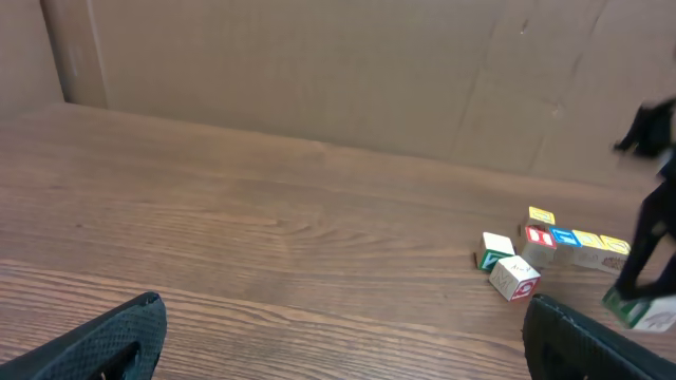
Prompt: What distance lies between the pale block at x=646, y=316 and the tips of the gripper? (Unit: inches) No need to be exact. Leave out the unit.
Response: 11

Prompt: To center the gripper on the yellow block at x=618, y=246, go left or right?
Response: right

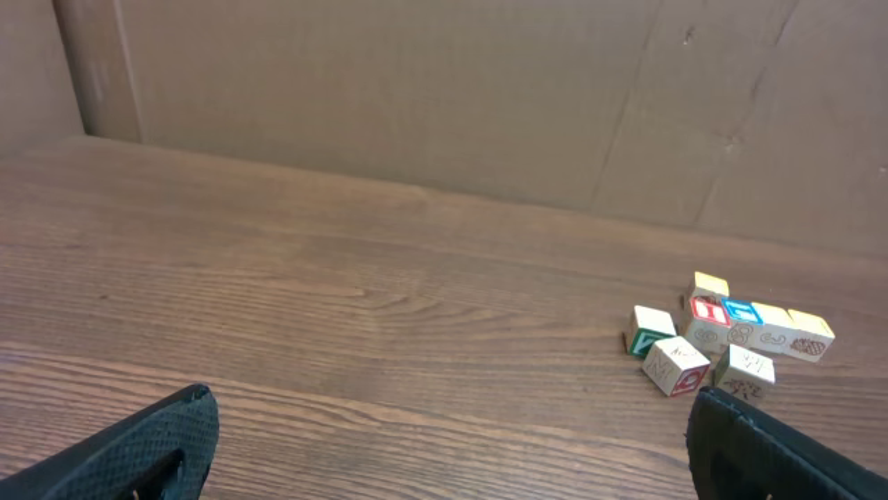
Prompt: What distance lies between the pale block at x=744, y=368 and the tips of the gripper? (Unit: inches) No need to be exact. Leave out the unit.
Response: 13

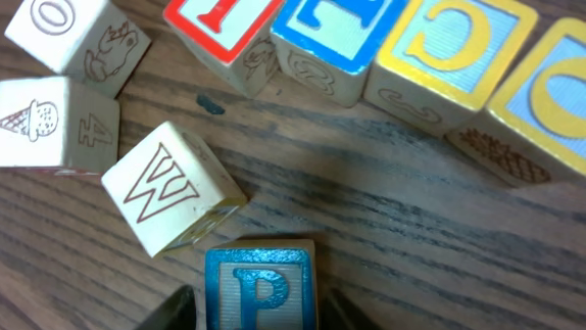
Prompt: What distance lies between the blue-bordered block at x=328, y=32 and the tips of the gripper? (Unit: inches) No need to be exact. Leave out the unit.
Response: 3

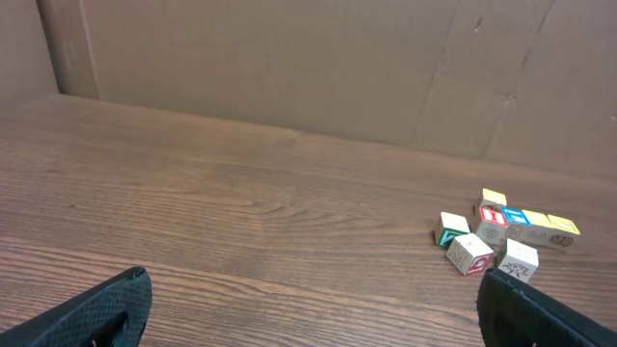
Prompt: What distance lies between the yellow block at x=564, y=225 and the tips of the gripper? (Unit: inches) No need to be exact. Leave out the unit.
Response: 17

